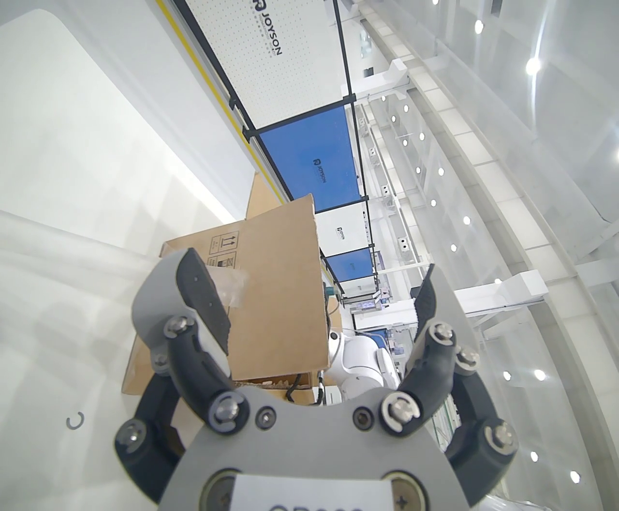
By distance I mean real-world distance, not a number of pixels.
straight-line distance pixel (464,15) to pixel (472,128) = 8.0 feet
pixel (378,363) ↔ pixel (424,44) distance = 28.2 feet
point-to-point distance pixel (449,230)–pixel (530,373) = 12.4 feet
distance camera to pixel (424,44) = 19.4 feet
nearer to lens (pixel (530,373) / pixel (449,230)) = pixel (530,373)
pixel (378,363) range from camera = 1.4 feet
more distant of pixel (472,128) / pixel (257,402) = pixel (472,128)
